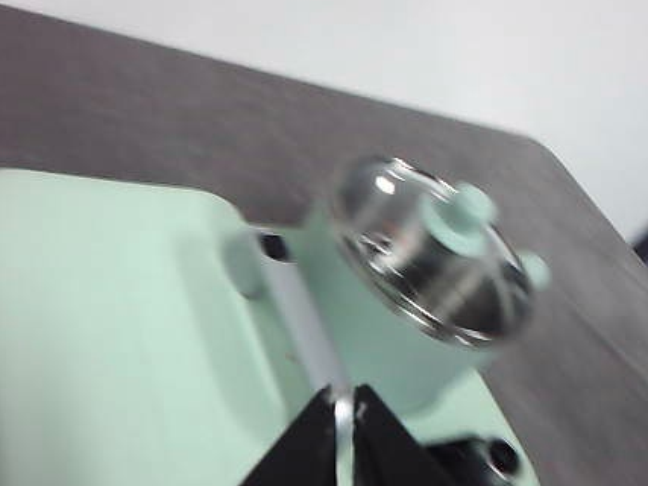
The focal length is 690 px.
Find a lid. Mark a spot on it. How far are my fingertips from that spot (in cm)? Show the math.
Where the fingertips would meet: at (351, 409), depth ≈ 12.3 cm
Lid: at (419, 236), depth ≈ 42.9 cm
Forward = object depth − fingertip depth = 42.9 − 12.3 = 30.6 cm
Right of the fingertips ≈ 4.5 cm
Down from the fingertips ≈ -3.4 cm
Distance = √(forward² + right² + down²) = √(30.6² + 4.5² + (-3.4)²) = 31.1 cm
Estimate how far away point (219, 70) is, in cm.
75.4
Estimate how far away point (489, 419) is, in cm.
49.6
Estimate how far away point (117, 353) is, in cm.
33.3
